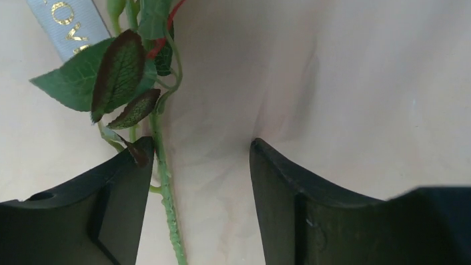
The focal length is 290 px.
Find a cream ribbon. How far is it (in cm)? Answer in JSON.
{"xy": [59, 4], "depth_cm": 12.0}
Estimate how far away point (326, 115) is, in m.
0.140
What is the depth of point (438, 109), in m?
0.136
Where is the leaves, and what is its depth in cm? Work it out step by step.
Location: (113, 74)
Endpoints: (107, 113), (134, 32)
Apparent size = sqrt((134 - 107)^2 + (113 - 32)^2) = 85 px
Actual size ≈ 2.8 cm
Distance from the camera = focal length * actual size / apparent size = 290 * 2.8 / 85 = 9.6 cm
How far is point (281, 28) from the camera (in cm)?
12.3
